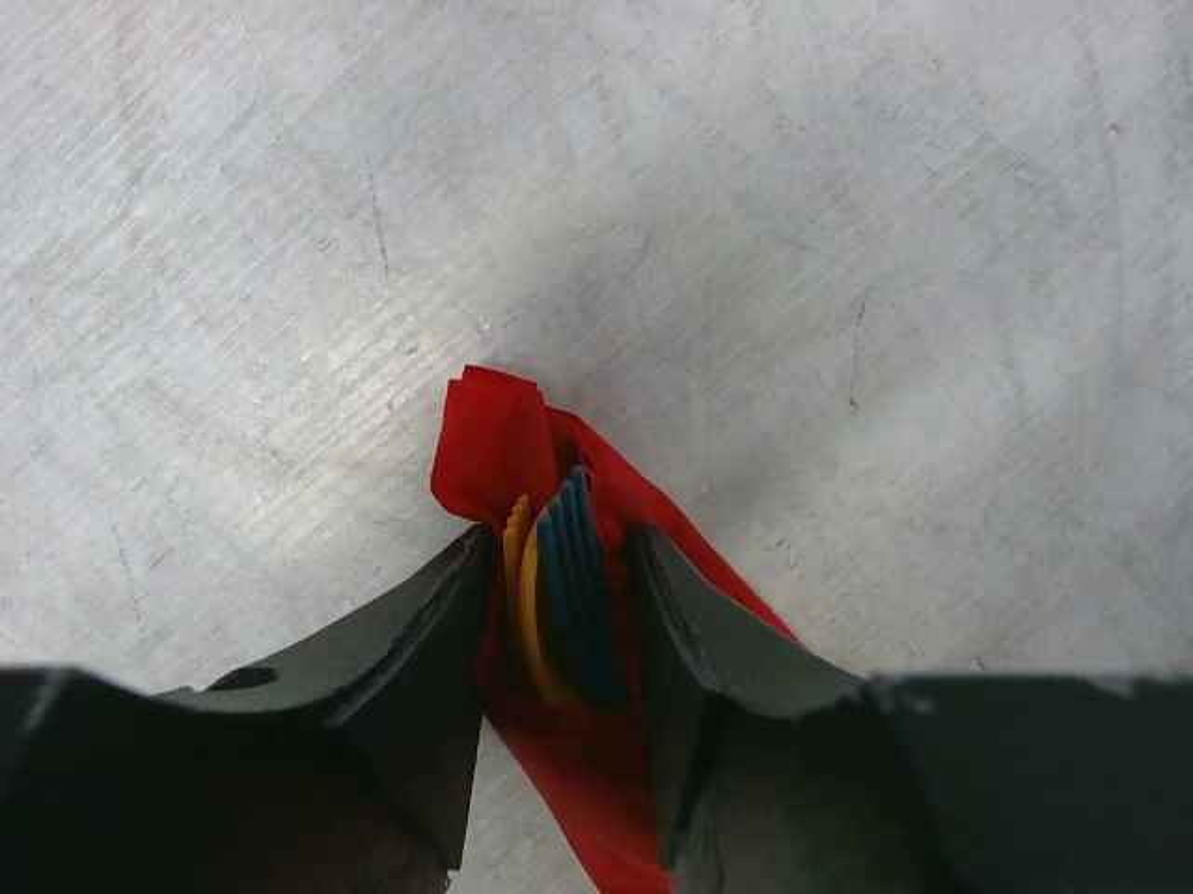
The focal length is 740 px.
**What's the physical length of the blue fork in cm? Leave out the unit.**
4.0

